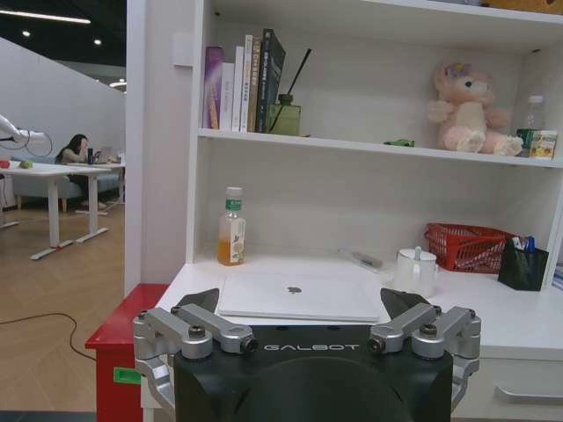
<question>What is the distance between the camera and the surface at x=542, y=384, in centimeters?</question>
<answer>63.9 cm</answer>
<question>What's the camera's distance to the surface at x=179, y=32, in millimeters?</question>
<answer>1024 mm</answer>
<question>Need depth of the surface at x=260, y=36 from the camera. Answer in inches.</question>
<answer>40.2 in</answer>
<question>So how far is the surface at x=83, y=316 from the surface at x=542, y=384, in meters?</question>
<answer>2.209 m</answer>
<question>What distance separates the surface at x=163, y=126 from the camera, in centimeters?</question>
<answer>107.0 cm</answer>
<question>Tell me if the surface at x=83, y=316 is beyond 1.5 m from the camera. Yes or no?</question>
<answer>Yes</answer>
